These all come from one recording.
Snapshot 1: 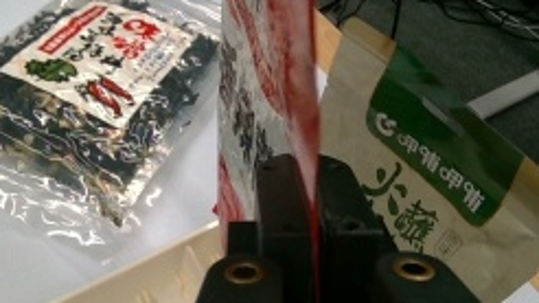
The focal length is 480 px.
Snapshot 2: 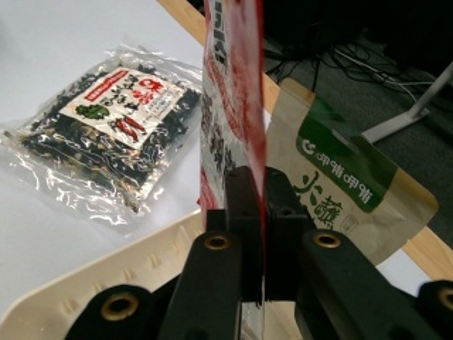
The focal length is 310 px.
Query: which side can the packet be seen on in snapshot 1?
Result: right
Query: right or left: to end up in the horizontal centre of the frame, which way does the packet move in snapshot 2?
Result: left
